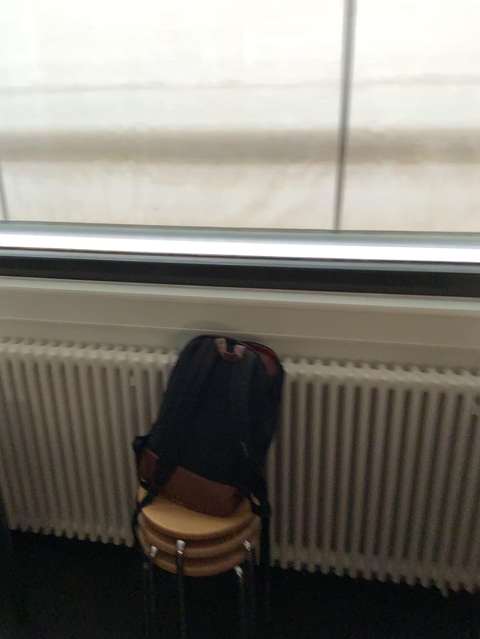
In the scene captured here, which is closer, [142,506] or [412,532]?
[142,506]

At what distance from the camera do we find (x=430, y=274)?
5.18 feet

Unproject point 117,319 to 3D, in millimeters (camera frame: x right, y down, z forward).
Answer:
(-383, 22, 1685)

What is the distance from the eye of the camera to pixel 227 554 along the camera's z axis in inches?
56.8

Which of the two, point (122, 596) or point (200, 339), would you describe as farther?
point (122, 596)

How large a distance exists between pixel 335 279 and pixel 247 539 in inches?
31.1

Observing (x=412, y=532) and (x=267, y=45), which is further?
(x=412, y=532)

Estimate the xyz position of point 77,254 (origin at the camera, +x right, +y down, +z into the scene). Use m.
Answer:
(-0.52, -0.19, 1.73)

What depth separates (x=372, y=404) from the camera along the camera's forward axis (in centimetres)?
159

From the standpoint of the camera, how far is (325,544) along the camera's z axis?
5.86 feet

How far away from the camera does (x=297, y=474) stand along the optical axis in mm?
1753

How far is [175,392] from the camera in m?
1.42

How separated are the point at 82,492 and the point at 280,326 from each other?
94cm

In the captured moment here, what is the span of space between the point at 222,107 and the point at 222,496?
1.15 metres

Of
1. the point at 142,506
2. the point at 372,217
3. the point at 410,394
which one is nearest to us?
the point at 142,506

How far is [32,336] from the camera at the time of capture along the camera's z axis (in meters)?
1.81

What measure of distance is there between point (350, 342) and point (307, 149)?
61 cm

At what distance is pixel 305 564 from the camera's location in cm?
183

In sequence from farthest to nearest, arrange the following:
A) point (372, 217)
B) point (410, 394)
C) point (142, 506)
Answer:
point (372, 217), point (410, 394), point (142, 506)

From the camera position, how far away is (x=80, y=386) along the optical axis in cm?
171

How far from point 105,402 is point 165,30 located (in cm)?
116

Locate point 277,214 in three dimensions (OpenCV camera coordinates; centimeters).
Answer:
(13, -32, 175)

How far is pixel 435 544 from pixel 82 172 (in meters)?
1.70
